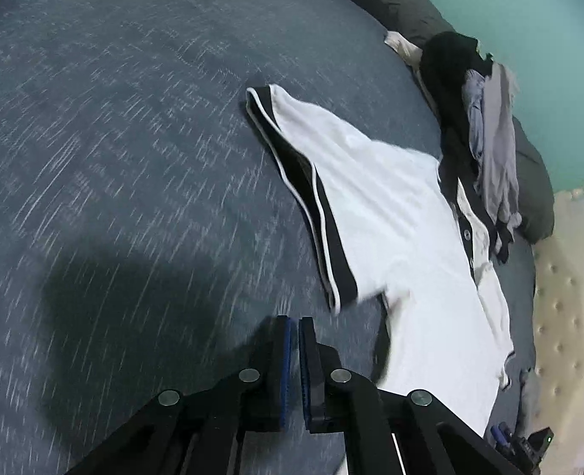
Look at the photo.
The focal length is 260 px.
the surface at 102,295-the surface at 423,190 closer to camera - the surface at 102,295
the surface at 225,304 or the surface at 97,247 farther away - the surface at 225,304
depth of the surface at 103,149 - 0.099 m
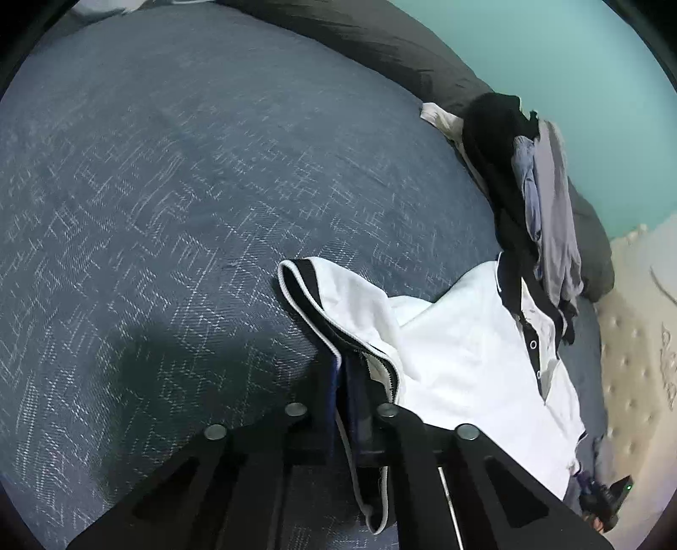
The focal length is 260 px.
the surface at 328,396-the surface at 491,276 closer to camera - the surface at 328,396
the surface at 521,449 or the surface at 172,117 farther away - the surface at 521,449
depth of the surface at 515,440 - 0.175 m
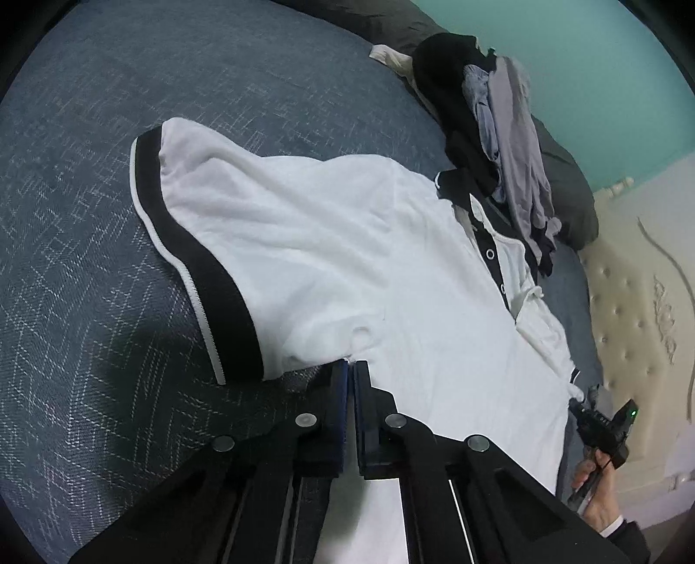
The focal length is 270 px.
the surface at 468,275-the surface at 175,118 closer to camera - the surface at 175,118
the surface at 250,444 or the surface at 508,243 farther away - the surface at 508,243
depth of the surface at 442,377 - 0.162 m
